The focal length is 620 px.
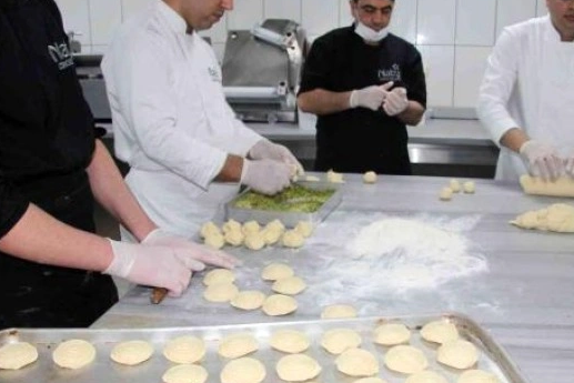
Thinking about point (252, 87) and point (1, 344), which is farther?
point (252, 87)

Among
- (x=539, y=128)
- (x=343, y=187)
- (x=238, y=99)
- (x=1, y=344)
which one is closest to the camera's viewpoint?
(x=1, y=344)

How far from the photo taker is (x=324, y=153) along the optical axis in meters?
3.14

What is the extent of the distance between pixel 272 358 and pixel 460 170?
2.70 meters

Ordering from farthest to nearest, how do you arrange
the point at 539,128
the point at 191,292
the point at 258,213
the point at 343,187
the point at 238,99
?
the point at 238,99
the point at 539,128
the point at 343,187
the point at 258,213
the point at 191,292

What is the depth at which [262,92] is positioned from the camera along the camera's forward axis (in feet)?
11.8

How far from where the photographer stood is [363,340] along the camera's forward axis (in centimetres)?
118

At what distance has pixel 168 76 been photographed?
209 cm

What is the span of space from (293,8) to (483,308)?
308 cm

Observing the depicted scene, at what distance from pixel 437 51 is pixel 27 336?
3328 millimetres

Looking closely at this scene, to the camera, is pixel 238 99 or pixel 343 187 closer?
pixel 343 187

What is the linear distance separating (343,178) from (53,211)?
1256 millimetres

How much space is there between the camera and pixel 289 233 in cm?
175

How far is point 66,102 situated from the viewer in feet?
4.91

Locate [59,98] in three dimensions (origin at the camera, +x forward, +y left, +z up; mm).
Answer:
(1458, 519, 213)

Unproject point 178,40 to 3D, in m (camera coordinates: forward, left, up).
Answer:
(2.23, 0.38, 0.53)

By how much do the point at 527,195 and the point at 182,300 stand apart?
1.40 meters

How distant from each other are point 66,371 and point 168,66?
4.08 ft

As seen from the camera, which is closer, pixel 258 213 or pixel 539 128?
pixel 258 213

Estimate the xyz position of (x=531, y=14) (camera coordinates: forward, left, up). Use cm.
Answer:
(378, -152, 110)

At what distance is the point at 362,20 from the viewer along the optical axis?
118 inches

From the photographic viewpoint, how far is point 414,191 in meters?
2.30

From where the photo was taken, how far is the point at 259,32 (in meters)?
3.77
